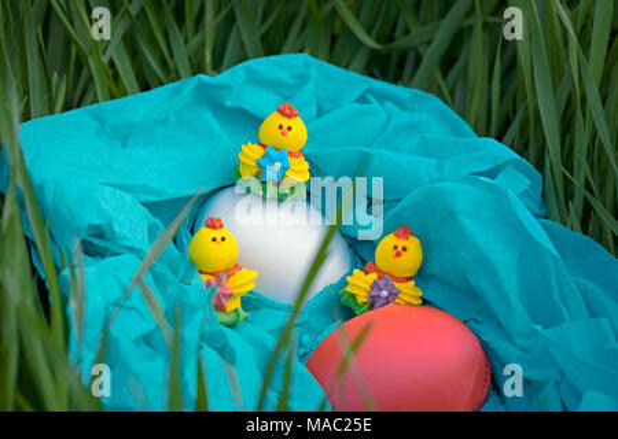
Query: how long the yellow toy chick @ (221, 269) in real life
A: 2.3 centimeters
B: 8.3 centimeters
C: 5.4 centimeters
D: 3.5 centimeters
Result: D
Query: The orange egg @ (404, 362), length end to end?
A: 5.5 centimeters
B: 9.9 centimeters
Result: A
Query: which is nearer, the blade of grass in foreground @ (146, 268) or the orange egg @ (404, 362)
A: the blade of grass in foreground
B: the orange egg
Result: A
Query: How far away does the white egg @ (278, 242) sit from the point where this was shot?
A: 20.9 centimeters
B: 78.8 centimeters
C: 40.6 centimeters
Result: C
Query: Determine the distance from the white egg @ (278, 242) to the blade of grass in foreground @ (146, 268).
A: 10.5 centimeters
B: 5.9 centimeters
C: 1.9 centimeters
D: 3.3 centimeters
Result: A
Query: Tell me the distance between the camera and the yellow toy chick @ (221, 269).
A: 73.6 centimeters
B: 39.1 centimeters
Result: B
